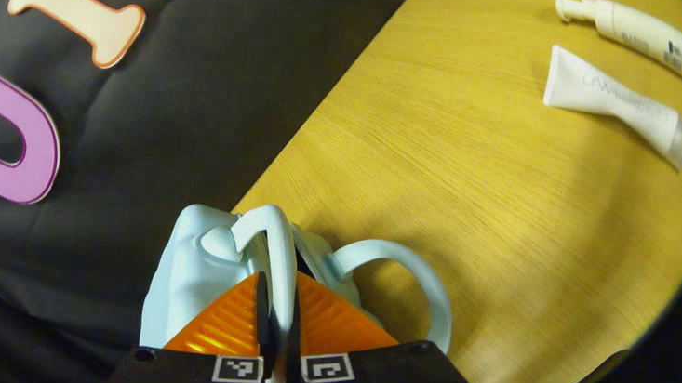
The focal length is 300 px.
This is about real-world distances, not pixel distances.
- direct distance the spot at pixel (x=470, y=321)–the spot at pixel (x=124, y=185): 524 mm.
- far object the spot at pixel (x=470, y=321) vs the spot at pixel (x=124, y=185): The spot at pixel (x=124, y=185).
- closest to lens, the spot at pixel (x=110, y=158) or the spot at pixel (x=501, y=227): The spot at pixel (x=501, y=227).
